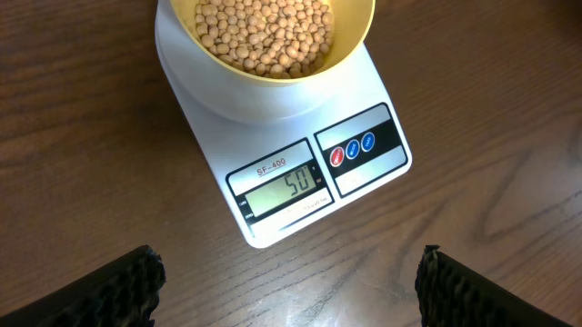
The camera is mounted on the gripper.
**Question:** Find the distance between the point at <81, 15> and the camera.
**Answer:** 0.224m

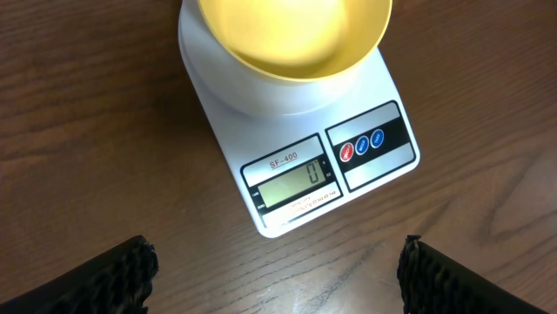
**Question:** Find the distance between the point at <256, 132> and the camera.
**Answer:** 0.215m

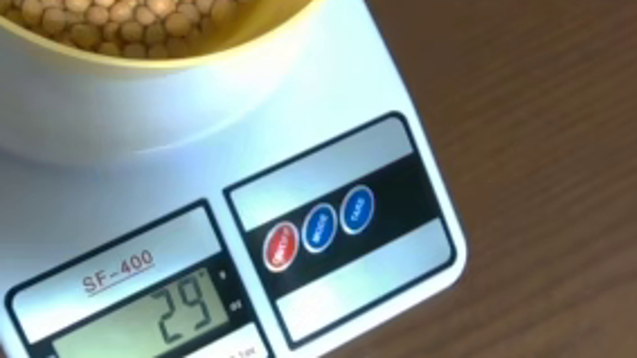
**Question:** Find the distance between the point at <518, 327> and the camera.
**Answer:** 0.284m

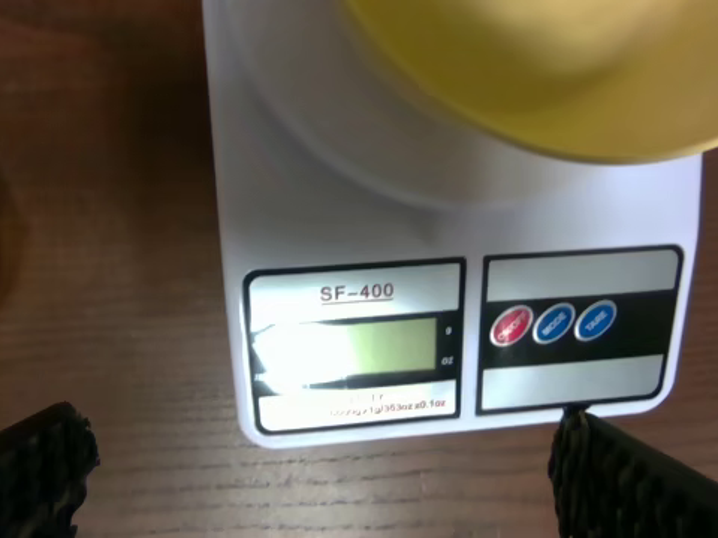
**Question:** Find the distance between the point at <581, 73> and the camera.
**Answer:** 0.129m

